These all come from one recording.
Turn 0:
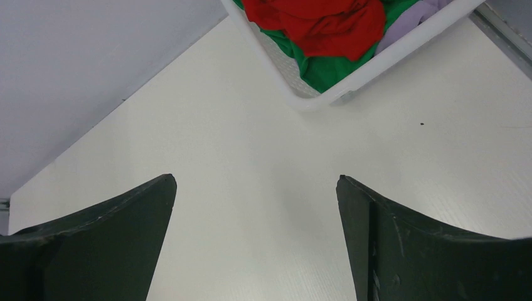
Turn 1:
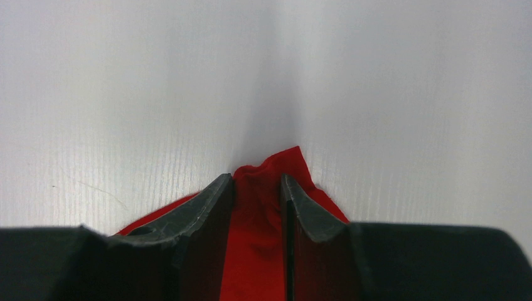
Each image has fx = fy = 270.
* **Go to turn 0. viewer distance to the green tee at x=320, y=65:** 13 in.
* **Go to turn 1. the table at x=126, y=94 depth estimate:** 6 in.
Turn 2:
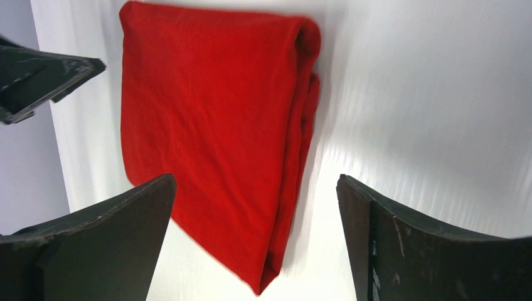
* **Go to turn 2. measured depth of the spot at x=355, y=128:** 7 in.
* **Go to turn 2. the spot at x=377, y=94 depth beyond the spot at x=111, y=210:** 3 in.
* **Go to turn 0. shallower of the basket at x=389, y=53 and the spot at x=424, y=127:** The basket at x=389, y=53.
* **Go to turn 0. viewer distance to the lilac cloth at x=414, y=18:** 10 in.
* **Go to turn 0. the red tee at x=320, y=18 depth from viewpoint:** 11 in.
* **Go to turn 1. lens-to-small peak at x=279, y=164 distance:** 6 in.
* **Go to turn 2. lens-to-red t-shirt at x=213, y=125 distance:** 9 in.
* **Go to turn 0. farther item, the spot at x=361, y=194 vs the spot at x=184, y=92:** The spot at x=184, y=92.
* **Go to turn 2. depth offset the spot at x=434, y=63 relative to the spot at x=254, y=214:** -3 in.
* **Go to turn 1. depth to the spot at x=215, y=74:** 6 in.
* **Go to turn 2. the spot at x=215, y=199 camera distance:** 10 in.
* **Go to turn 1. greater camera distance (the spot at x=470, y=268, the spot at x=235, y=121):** The spot at x=235, y=121.
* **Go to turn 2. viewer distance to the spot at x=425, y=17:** 6 in.
